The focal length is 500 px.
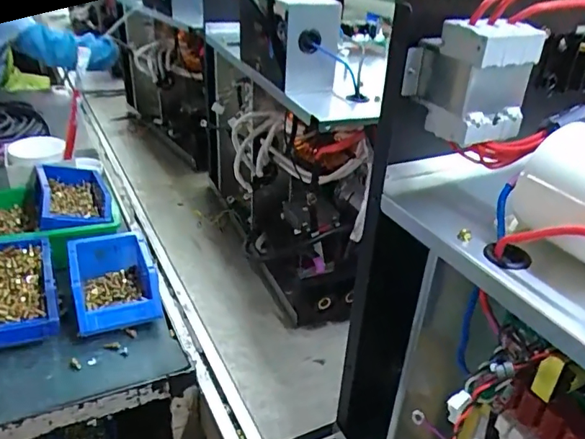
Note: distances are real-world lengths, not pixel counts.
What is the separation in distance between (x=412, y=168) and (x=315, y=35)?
309 millimetres

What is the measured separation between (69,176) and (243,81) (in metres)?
0.35

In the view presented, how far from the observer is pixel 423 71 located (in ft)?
1.28

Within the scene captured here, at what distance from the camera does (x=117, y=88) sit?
1623 millimetres

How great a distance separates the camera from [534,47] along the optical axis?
34.5 centimetres

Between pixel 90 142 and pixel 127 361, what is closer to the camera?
pixel 127 361

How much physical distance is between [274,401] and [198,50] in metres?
0.88

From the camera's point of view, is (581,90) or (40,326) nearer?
(581,90)

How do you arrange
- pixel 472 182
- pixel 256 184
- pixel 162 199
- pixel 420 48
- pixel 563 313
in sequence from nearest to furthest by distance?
pixel 563 313 → pixel 420 48 → pixel 472 182 → pixel 256 184 → pixel 162 199

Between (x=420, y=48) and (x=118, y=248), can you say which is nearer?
(x=420, y=48)

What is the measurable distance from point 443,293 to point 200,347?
414mm

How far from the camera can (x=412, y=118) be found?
402mm

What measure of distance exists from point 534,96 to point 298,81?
12.18 inches

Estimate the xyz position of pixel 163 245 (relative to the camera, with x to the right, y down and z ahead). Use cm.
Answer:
(-23.6, 4.7, 91.7)

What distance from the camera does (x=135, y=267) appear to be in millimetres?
776

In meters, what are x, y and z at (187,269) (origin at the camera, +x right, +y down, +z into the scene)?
(-0.185, 0.088, 0.885)

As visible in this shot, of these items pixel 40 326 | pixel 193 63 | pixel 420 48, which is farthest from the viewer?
pixel 193 63

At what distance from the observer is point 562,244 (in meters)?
0.32

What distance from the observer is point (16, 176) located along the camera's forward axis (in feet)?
2.79

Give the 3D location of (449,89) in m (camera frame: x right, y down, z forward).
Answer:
(0.121, -0.100, 0.389)

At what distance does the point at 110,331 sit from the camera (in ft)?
2.22

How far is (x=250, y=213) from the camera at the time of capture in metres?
0.94

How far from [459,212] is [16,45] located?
177.4 cm
